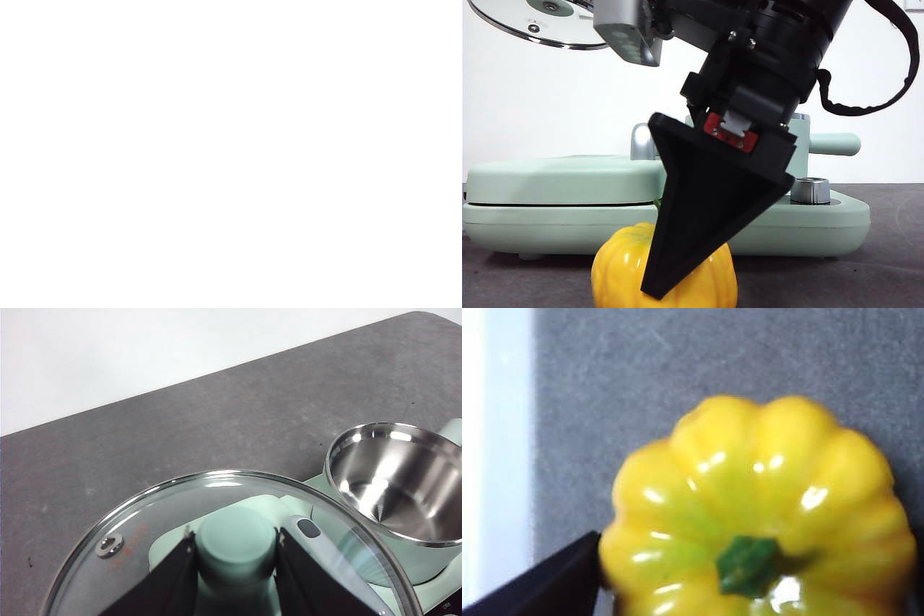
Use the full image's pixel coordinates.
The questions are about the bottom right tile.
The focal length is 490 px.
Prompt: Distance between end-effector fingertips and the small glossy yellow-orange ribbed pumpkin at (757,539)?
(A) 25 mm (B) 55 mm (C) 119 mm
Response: A

